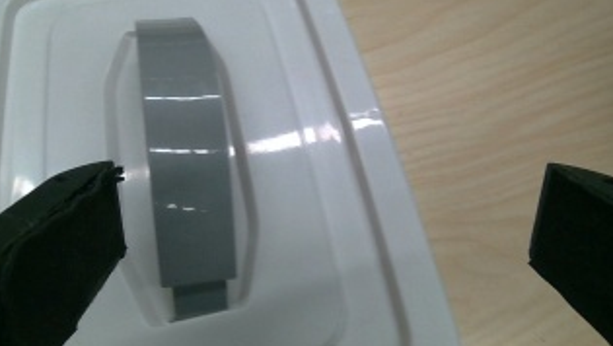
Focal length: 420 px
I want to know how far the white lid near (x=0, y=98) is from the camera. It's roughly 0.172 meters from the lens.
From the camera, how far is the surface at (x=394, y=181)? Close to 0.170 meters.
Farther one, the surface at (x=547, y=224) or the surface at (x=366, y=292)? I'd go with the surface at (x=366, y=292).
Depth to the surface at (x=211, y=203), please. It's 0.130 meters away.
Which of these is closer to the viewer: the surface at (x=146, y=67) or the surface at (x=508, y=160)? The surface at (x=146, y=67), I think.
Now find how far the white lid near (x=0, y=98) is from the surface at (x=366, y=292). My estimate is 0.171 meters.
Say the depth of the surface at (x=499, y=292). That's 0.166 meters.
